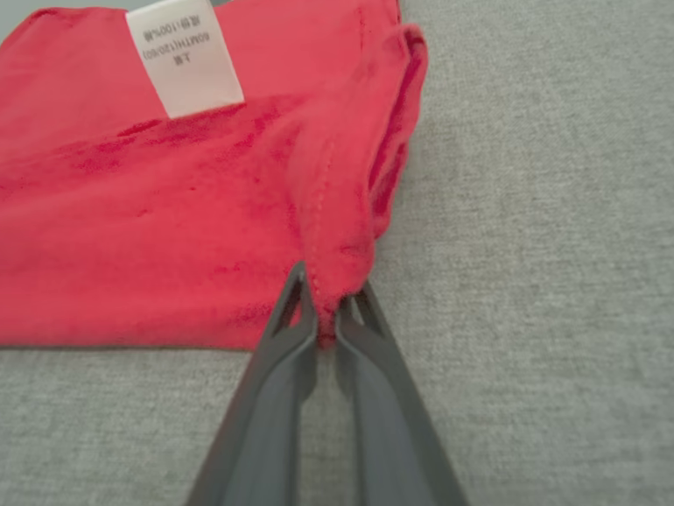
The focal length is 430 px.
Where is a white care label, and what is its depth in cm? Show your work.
Location: (176, 31)
Edge pixels: (164, 0), (203, 109)
Apparent span = sqrt((203 - 164)^2 + (109 - 0)^2) = 116 px
Actual span: about 3.4 cm
Distance from the camera = focal length * actual span / apparent span = 430 * 3.4 / 116 = 12.6 cm
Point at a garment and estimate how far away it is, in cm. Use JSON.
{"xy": [44, 217], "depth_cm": 14.1}
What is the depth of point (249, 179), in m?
0.134
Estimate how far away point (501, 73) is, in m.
0.156
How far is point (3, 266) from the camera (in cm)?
13.6
